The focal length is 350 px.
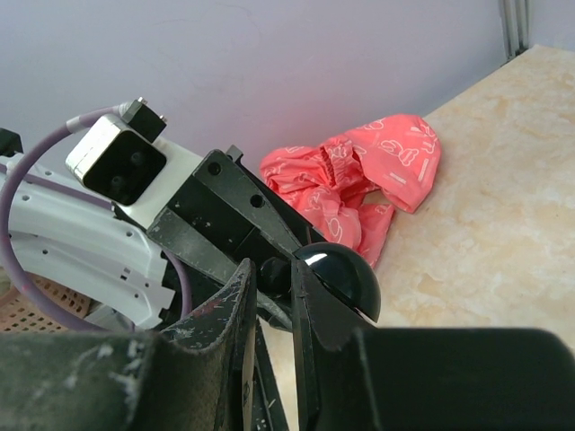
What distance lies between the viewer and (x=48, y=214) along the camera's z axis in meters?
0.317

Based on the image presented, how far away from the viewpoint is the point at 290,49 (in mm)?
625

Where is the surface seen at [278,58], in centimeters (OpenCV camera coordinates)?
(-1.7, -28.6, 62.8)

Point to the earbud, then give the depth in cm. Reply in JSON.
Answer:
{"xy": [274, 272], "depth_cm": 14.6}

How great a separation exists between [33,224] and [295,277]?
0.313 meters

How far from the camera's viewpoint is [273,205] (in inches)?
8.08

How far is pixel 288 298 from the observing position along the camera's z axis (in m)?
0.157

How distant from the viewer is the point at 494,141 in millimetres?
567

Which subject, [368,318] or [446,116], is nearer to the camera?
[368,318]

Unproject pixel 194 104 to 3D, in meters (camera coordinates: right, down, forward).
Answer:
(-0.167, -0.205, 0.632)

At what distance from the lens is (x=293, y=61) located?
25.11 inches

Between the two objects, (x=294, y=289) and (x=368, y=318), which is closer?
(x=294, y=289)

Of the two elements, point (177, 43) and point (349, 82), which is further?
point (349, 82)

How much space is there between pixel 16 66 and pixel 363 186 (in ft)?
1.890

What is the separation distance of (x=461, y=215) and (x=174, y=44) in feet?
1.717

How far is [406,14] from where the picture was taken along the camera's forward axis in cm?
64.6

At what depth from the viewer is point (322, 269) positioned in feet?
0.470

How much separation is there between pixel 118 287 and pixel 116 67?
0.368 metres
